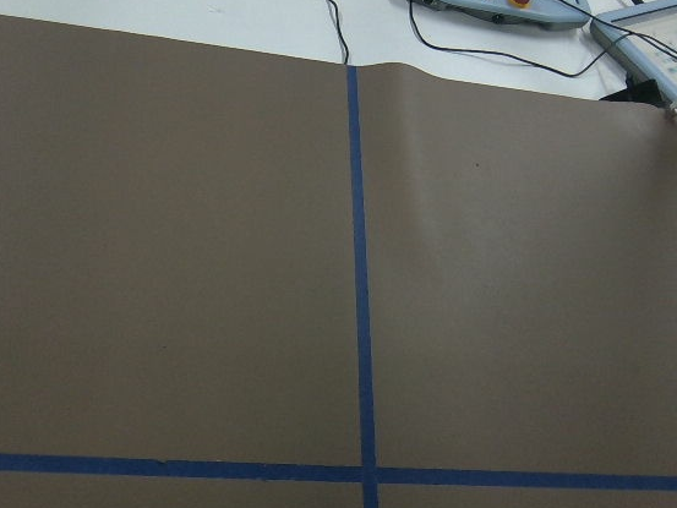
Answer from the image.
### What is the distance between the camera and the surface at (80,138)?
0.468 meters.

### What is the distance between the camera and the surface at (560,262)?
0.503 meters.

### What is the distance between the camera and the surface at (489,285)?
0.474 meters.

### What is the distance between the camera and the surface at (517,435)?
0.411 meters.

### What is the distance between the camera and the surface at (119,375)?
0.375 meters.

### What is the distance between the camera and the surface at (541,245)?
0.509 meters.

